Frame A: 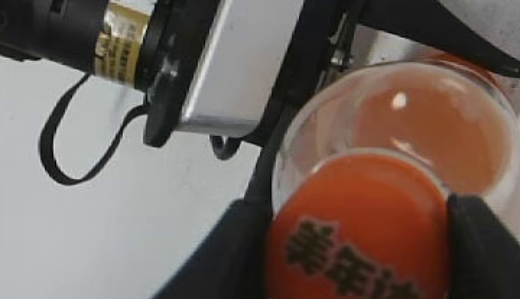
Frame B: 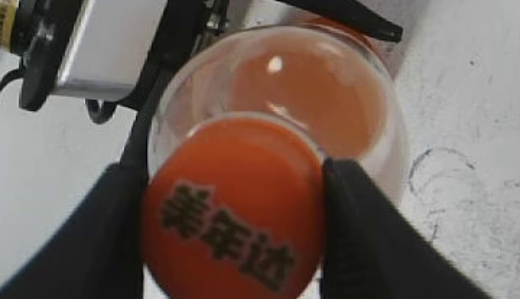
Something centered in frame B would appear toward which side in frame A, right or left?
Right
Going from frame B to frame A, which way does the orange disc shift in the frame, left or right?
Right
